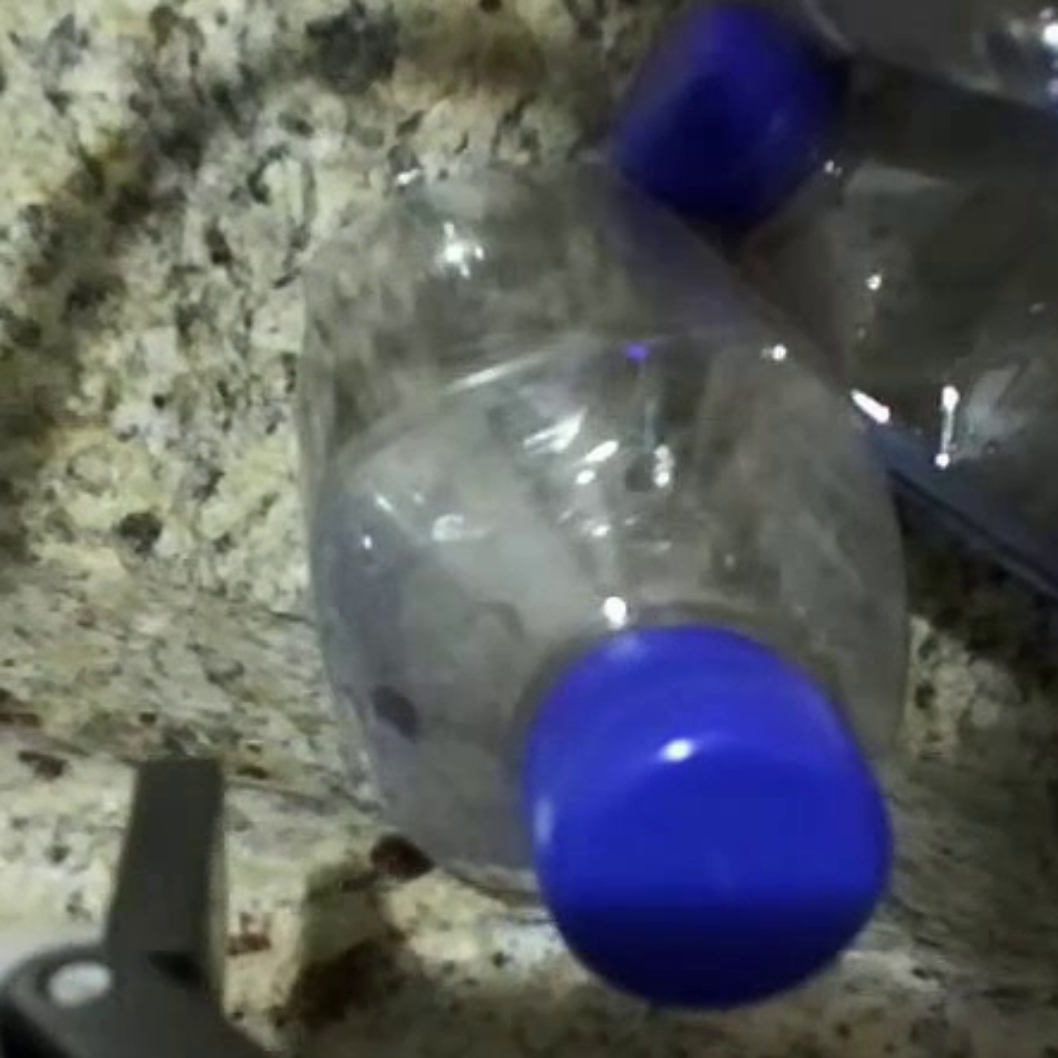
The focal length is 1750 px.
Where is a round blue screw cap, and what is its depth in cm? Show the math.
Position in the image: (736, 94)
Endpoints: (650, 60), (811, 174)
Size in the image = √((811 - 650)² + (174 - 60)²) = 197 px
True size ≈ 2.9 cm
Depth = focal length × true size / size in the image = 1750 × 2.9 / 197 = 25.8 cm
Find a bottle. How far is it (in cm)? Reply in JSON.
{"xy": [693, 739], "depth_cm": 12.0}
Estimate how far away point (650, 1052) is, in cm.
22.8
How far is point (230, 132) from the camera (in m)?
0.293
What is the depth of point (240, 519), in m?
0.318
